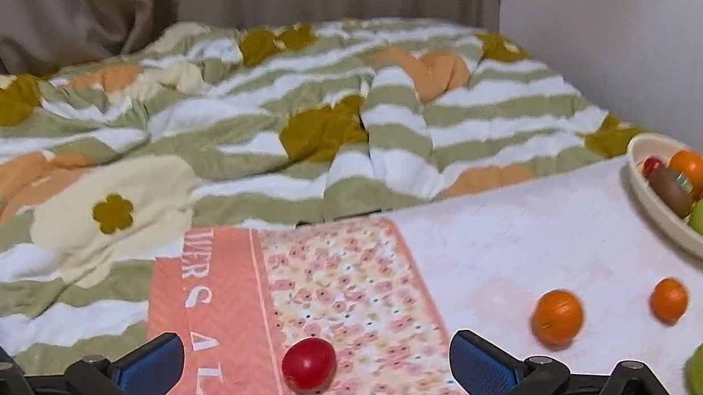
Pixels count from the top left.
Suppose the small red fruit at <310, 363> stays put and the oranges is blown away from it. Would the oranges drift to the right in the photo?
yes
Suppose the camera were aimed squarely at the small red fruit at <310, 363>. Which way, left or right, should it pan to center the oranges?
right
